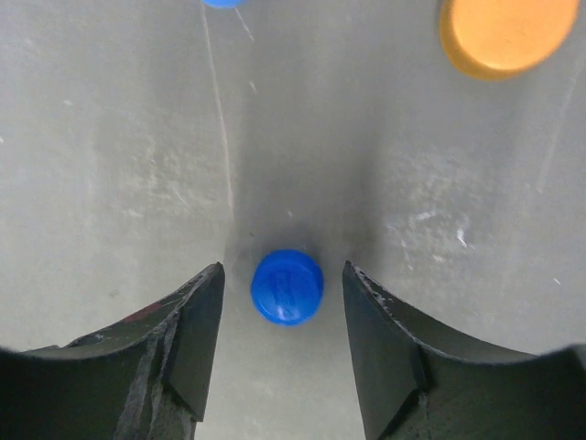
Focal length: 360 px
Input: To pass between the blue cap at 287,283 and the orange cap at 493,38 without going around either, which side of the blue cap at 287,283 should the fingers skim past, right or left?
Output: right
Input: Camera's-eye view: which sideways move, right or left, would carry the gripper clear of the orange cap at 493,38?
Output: left
